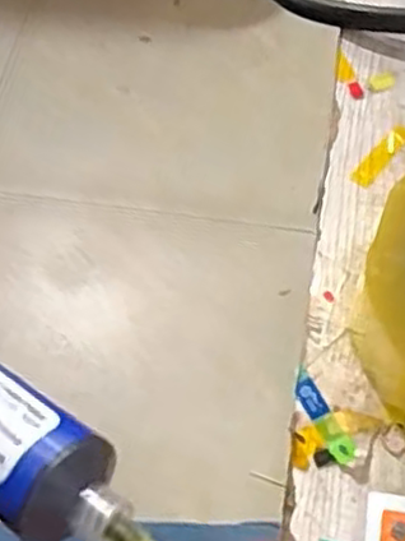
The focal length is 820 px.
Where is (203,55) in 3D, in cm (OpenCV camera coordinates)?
(0.0, -37.6, 141.1)

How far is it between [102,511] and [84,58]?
131.1cm

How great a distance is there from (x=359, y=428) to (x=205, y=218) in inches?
36.34

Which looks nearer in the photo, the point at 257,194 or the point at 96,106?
the point at 257,194

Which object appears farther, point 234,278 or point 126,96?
point 126,96

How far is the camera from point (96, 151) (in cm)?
132.0

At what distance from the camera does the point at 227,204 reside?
1233 millimetres

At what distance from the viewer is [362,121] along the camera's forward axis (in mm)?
382

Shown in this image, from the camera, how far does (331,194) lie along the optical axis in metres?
0.366

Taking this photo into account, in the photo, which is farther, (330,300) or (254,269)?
(254,269)

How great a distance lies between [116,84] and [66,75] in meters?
0.087

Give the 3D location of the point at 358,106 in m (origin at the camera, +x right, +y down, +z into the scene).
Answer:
(0.076, -0.079, 0.388)

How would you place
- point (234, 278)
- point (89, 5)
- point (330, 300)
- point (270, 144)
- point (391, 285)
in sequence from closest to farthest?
point (391, 285) < point (330, 300) < point (234, 278) < point (270, 144) < point (89, 5)

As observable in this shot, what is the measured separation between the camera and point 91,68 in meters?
1.399

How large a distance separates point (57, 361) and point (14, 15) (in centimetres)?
65.6

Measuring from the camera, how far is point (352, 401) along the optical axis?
0.322m

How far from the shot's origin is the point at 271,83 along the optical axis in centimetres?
137.7

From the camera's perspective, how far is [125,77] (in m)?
1.392

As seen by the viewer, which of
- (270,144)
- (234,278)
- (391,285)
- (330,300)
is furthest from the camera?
(270,144)

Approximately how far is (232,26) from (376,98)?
3.534ft

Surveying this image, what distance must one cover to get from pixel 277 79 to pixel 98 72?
305 millimetres

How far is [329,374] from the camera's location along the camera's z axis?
0.327m

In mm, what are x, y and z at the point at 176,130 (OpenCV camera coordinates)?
(-43, -232, 1352)
